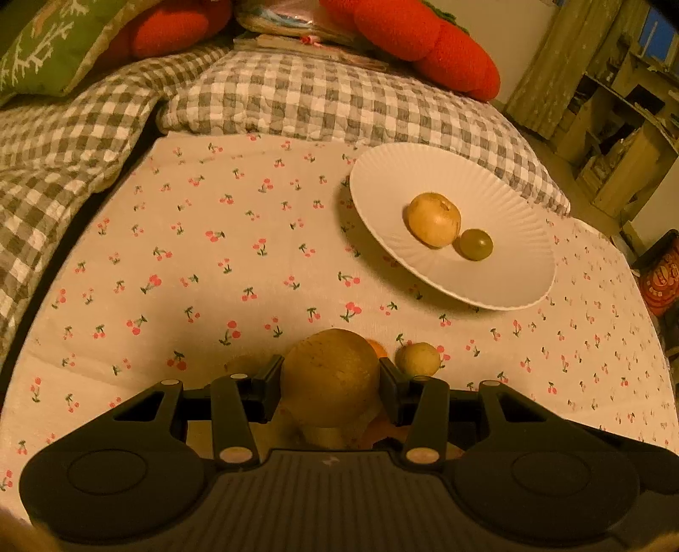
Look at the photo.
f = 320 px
Which one is more in the foreground, the surface at (451, 57) or the surface at (432, 369)?
[A] the surface at (432, 369)
[B] the surface at (451, 57)
[A]
Please tell me the depth of the surface at (448, 288) as seen from the camera.
[A] 0.139 m
[B] 0.206 m
[B]
Which is the far one, the surface at (124, 185) or the surface at (325, 63)?
[A] the surface at (325, 63)
[B] the surface at (124, 185)
[A]
Is the surface at (564, 252) less than 0.2 m away from where the picture was taken?
[A] No
[B] Yes
[A]
What depth does the camera see the surface at (408, 28) at?
[A] 0.315 m
[B] 0.536 m
[A]
Straight-line distance, the surface at (124, 185) to the surface at (408, 28)?
[A] 0.136 m
[B] 0.236 m
[C] 0.078 m
[D] 0.411 m
[D]
